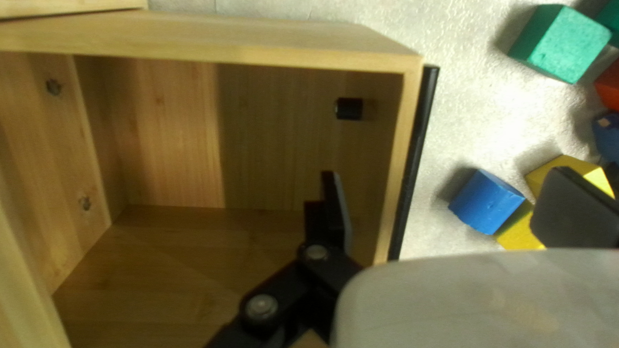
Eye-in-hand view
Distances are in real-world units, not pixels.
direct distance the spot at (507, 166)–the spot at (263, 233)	20.7 cm
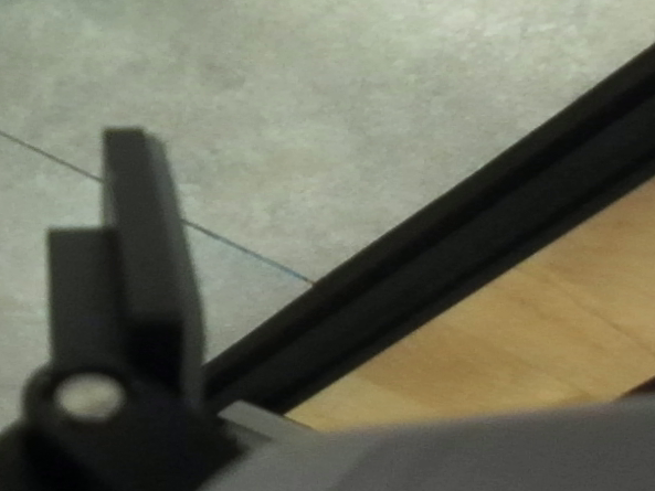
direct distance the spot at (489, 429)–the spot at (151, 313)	3.7 cm
